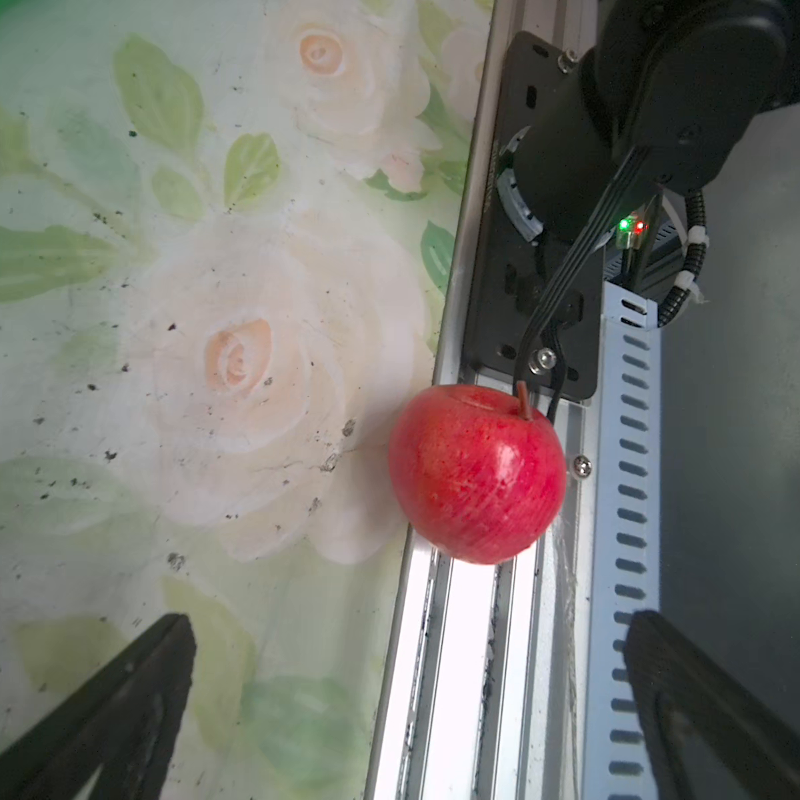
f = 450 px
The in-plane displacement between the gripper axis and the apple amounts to 2.0 cm right and 0.4 cm up.
